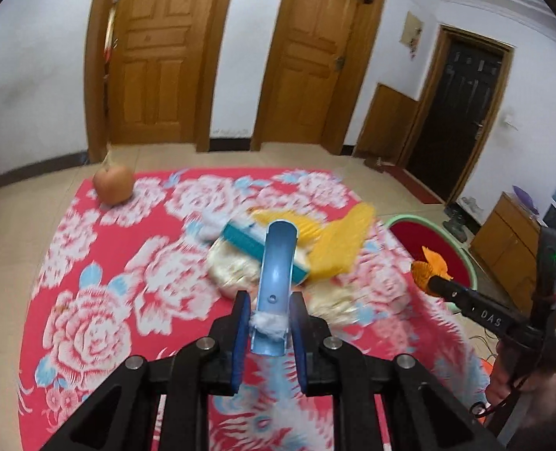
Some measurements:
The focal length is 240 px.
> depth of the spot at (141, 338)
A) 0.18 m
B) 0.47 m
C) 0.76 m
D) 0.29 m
A) 0.18 m
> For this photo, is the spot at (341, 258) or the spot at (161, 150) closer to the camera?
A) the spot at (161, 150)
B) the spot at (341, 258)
B) the spot at (341, 258)
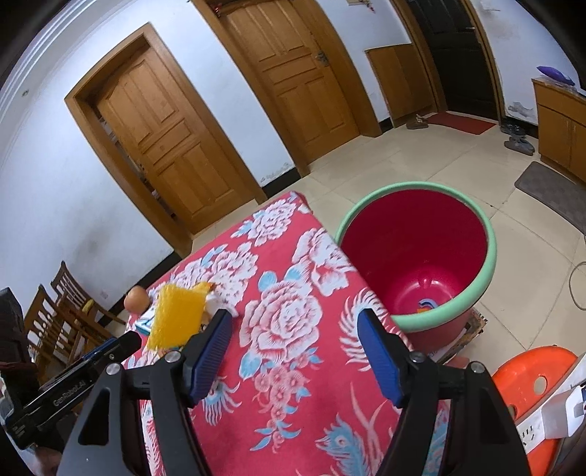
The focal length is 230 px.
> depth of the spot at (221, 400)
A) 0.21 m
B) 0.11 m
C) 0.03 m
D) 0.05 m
A) 0.21 m
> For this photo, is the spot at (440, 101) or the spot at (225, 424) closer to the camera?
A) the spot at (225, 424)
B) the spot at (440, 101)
A) the spot at (225, 424)
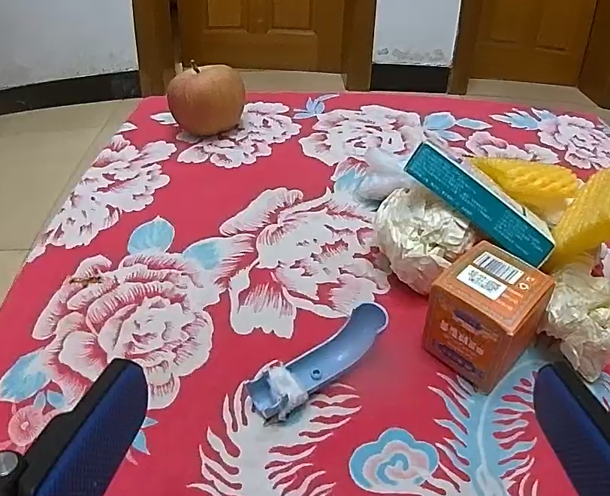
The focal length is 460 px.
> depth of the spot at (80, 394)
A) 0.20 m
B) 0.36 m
A) 0.20 m
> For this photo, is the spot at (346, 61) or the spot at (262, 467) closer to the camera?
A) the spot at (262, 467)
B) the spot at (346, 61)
A) the spot at (262, 467)
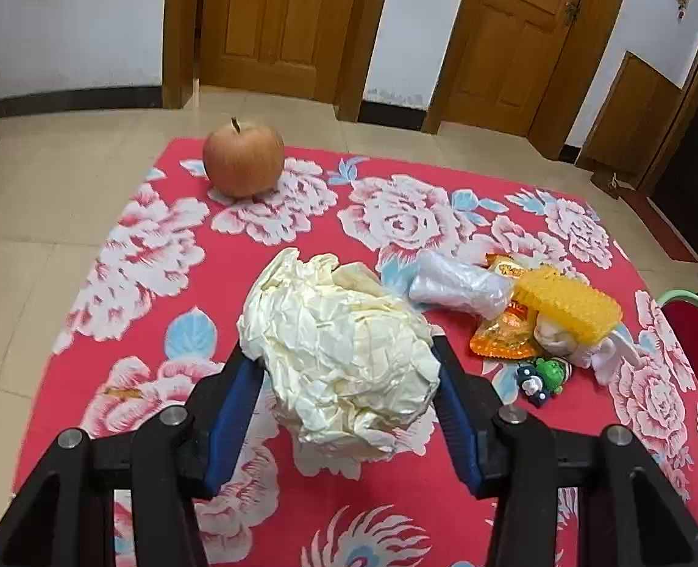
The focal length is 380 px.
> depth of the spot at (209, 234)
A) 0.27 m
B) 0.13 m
A) 0.27 m
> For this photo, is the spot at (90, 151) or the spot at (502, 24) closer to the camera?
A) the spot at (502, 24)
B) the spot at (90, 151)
B) the spot at (90, 151)
